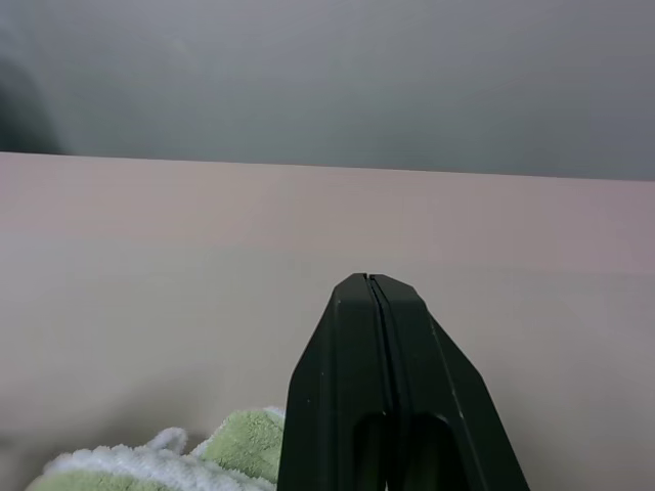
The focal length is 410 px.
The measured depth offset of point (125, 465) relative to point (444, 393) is 2.8 inches.
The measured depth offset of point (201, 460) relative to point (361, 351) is 2.6 inches.
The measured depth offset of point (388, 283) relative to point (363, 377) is 0.8 inches.
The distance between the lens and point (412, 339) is 2.7 inches.
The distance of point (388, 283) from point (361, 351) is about 0.8 inches.
